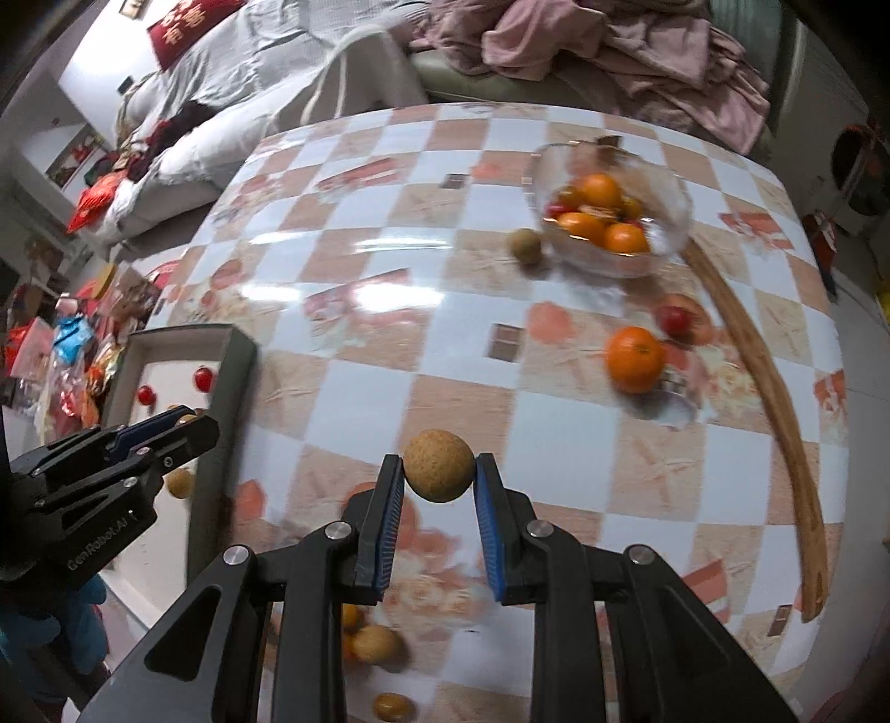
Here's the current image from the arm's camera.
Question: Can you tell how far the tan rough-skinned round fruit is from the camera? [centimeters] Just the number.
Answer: 10.7

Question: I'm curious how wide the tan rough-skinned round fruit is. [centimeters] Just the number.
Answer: 2.4

